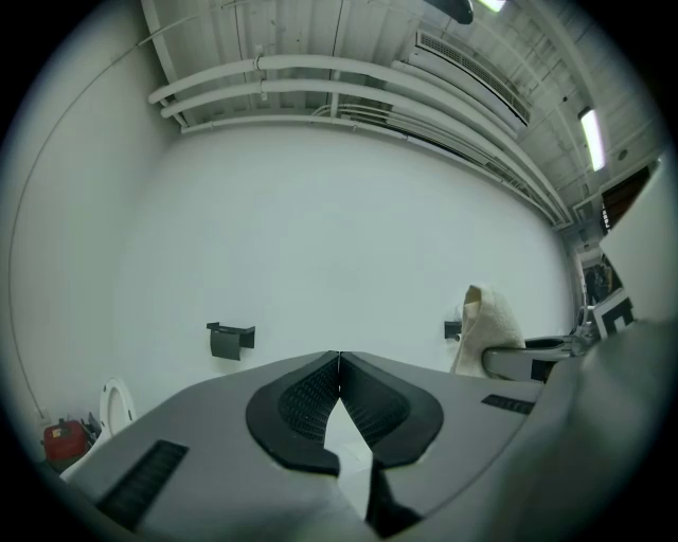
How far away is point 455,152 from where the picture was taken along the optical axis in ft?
3.963

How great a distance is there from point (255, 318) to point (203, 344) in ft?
1.047

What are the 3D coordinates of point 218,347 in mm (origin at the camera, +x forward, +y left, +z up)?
(533, 496, -328)

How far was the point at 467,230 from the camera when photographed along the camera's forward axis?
99.7 centimetres

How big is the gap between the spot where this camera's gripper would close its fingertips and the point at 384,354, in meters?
0.738

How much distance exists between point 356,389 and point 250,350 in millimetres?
757

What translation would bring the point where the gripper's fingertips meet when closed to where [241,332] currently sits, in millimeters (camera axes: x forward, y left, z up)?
(450, 399, -204)

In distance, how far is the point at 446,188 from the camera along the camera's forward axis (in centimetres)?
107.2

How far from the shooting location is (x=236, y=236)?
74.9 centimetres

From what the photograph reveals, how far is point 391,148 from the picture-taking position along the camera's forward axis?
109.8 cm

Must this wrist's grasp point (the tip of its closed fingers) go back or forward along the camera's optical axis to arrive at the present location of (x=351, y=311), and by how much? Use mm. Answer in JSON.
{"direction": "forward", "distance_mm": 633}

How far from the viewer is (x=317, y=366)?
0.084 m

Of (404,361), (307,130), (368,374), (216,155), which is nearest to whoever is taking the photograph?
(368,374)

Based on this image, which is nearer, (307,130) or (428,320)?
(428,320)

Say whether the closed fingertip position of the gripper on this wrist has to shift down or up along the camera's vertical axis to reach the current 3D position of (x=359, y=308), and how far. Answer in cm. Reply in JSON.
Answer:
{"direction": "down", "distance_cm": 13.8}

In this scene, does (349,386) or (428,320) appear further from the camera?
(428,320)

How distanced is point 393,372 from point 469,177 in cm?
199.2

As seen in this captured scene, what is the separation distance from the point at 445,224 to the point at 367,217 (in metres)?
0.584

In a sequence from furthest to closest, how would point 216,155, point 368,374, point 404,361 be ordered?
point 216,155
point 404,361
point 368,374

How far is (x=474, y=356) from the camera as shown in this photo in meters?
0.138

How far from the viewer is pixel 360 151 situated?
1.026m

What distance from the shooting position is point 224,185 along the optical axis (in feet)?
2.663

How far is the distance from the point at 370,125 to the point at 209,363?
6.182 ft

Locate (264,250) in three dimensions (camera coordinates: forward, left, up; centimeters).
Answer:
(75.4, 36.9, 9.3)

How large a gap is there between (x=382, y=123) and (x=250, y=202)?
1286 millimetres

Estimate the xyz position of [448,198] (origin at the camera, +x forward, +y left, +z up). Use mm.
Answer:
(1045, -862, 553)

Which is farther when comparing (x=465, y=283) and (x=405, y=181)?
(x=405, y=181)
